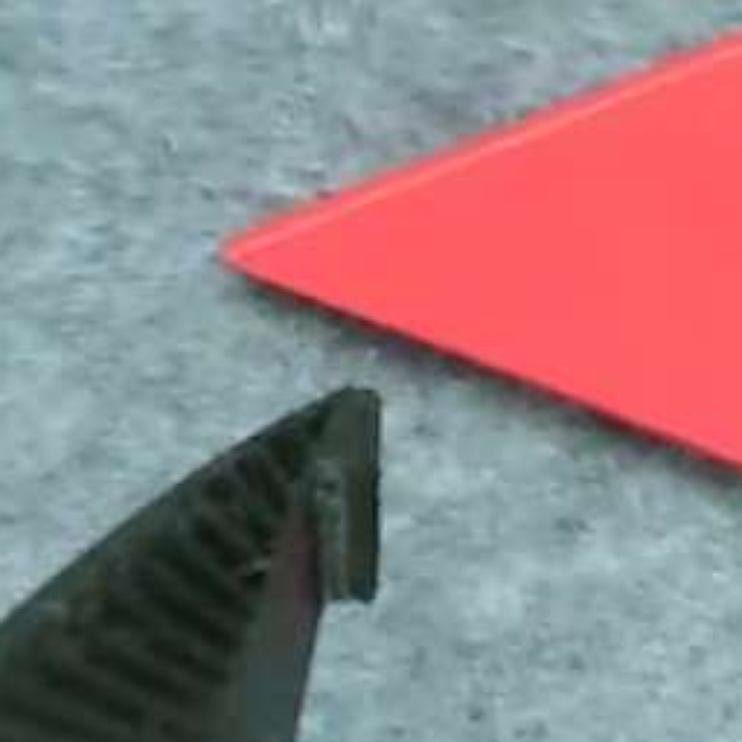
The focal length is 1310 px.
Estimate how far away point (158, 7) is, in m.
0.151
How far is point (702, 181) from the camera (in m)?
0.152
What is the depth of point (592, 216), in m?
0.152
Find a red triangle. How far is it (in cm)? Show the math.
Location: (629, 251)
Edges: (581, 402), (723, 39)
Span in the image = √((723 - 581)² + (402 - 39)²) = 390 px
True span ≈ 4.6 cm
Distance = focal length × true span / span in the image = 1310 × 4.6 / 390 = 15.5 cm
